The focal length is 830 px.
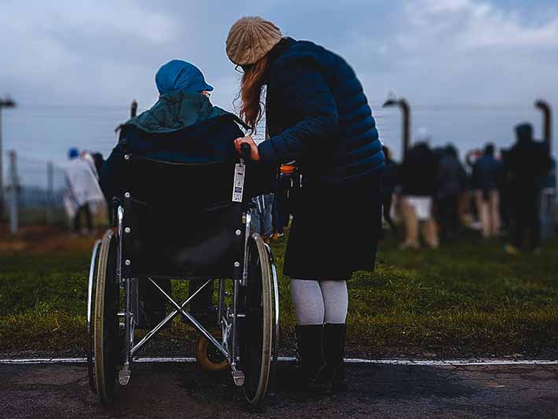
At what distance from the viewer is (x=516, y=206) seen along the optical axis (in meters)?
12.8

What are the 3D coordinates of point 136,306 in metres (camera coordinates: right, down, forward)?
(-0.68, 0.46, 3.99)

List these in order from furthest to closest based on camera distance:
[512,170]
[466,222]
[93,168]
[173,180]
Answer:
[466,222] > [512,170] > [93,168] > [173,180]

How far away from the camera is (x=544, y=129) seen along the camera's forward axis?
20.1 m

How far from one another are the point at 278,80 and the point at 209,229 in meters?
0.76

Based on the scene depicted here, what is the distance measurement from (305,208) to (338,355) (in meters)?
0.74

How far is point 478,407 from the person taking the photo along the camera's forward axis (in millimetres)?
3816

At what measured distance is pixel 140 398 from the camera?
12.8 feet

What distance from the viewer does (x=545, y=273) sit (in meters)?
9.49

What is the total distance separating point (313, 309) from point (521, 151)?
909 centimetres

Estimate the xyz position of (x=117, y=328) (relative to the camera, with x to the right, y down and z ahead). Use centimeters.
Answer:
(-73, 54, 373)

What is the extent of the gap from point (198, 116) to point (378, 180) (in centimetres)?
97

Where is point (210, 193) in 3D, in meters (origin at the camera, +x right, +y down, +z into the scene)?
(-0.30, -0.07, 3.66)

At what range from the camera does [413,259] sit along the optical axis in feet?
35.7

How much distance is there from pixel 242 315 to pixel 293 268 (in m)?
0.40

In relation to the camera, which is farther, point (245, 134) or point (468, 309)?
point (468, 309)

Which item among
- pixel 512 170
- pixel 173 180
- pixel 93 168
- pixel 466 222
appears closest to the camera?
pixel 173 180

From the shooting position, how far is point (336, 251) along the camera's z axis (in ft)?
13.1

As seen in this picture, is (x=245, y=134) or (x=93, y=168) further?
(x=93, y=168)

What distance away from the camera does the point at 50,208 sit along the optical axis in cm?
1978

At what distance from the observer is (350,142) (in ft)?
12.9

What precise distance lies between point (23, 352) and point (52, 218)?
1593 cm

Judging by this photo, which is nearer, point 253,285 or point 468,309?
point 253,285
